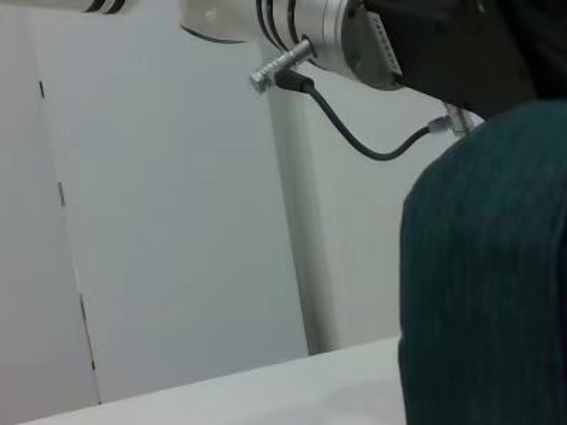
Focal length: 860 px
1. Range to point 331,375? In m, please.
I'd say 0.694 m.
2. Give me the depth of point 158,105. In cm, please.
It's about 139.6 cm away.
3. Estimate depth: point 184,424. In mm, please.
Roughly 624 mm from the viewpoint.
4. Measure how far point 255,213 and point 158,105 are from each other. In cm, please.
Close to 23.5 cm.
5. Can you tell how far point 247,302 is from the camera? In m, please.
1.421 m or so.
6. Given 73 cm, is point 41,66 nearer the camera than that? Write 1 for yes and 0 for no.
0
